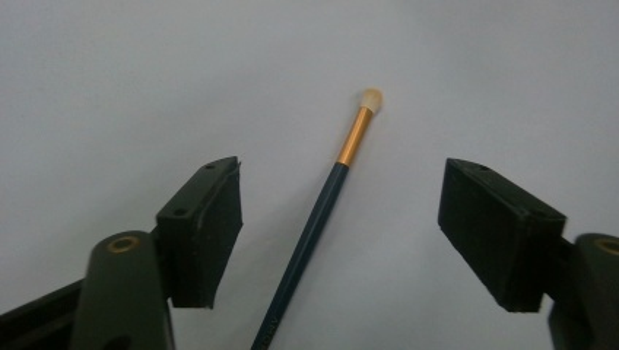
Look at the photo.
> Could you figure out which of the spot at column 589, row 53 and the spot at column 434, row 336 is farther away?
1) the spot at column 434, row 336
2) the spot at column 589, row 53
2
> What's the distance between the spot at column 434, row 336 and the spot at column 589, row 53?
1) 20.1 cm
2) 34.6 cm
1
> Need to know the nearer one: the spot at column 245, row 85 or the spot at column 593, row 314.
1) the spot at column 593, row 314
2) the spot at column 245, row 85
1
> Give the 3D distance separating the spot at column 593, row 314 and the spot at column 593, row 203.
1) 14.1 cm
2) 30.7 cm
1
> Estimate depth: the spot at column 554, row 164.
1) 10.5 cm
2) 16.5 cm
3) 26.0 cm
2
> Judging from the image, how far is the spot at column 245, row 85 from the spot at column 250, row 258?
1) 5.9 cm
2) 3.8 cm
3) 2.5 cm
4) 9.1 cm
4
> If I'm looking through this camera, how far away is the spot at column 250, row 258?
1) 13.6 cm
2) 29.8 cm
1
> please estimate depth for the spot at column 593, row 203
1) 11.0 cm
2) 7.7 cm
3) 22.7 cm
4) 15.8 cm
4
